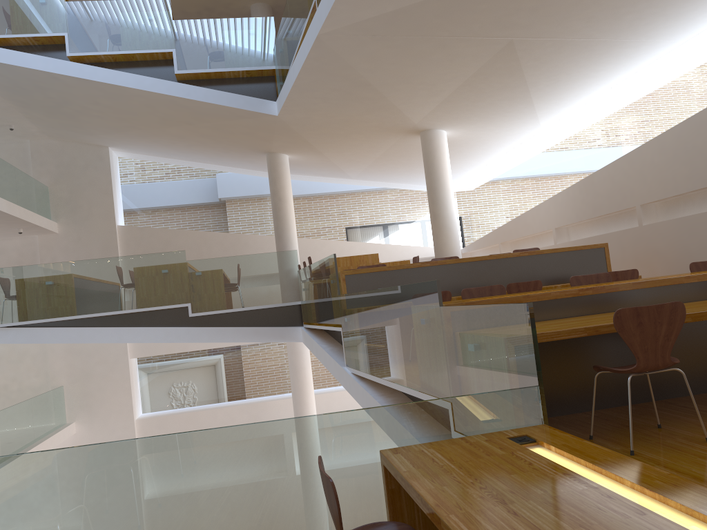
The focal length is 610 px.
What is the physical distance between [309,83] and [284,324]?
11.8ft

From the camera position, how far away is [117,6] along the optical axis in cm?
896

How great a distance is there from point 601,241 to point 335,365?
4.31 m

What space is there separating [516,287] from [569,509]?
4614mm

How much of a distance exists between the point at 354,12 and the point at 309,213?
847 cm

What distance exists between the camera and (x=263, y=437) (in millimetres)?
2640

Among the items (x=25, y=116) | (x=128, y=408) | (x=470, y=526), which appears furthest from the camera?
(x=128, y=408)

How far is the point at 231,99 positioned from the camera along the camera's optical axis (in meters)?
9.14

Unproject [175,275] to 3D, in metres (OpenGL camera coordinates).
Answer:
(-2.56, -0.15, -8.80)

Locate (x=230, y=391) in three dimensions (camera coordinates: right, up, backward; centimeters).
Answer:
(-269, -277, -1337)

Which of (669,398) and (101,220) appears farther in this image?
(101,220)

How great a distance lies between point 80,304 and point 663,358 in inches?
304

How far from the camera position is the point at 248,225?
45.0 ft

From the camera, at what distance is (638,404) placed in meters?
3.93

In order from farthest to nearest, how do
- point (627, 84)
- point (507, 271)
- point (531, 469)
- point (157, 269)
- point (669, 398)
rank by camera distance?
point (157, 269) > point (627, 84) > point (507, 271) > point (669, 398) > point (531, 469)

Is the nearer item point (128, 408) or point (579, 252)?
point (579, 252)

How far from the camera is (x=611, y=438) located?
10.6ft

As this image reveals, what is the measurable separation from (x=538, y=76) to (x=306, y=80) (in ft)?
9.30

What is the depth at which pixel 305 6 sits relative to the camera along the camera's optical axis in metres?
6.79

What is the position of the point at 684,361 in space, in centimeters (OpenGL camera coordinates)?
(218, -64, -404)

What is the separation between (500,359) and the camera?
3.11 metres

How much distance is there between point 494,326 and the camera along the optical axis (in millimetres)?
3128

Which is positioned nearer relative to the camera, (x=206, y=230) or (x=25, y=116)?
(x=25, y=116)
